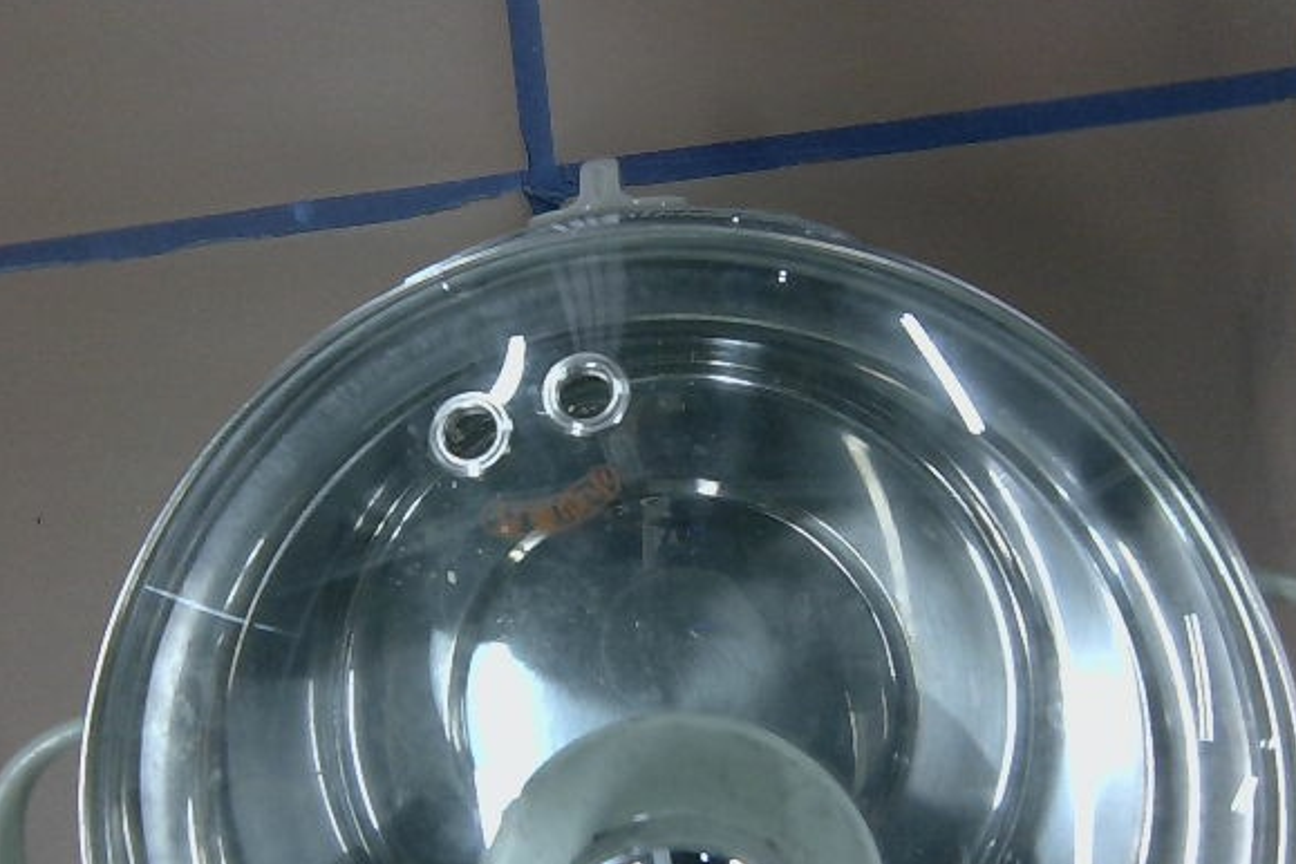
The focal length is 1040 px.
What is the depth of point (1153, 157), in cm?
32.0
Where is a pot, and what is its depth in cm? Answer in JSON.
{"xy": [636, 547], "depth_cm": 29.9}
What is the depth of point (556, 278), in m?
0.20
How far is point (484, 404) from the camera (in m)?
0.23
